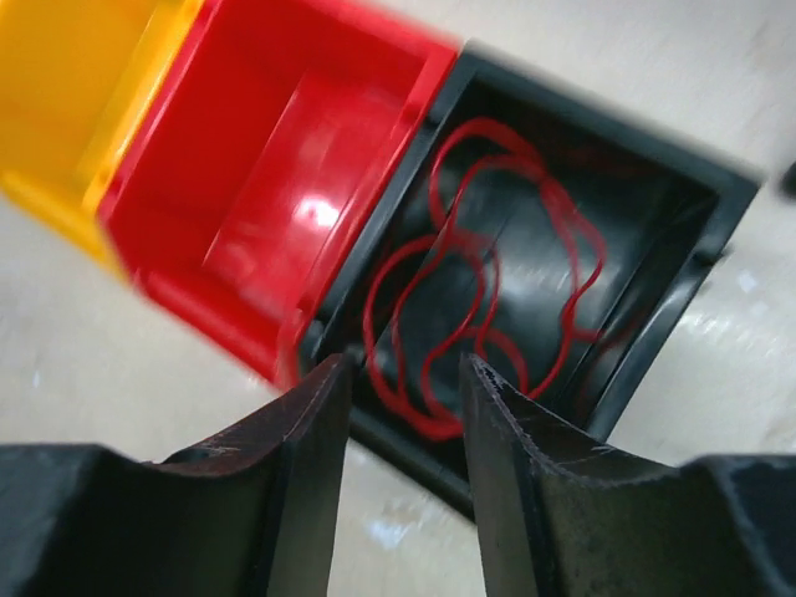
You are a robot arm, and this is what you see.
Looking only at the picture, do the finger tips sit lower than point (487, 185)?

Yes.

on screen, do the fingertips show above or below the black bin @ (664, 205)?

Below.

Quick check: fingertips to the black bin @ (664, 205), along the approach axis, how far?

3.7 inches.

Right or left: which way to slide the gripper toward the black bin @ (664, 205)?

Right.

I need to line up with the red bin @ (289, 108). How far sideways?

2.7 inches to the left.

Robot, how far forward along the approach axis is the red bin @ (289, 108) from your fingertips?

7.6 inches.

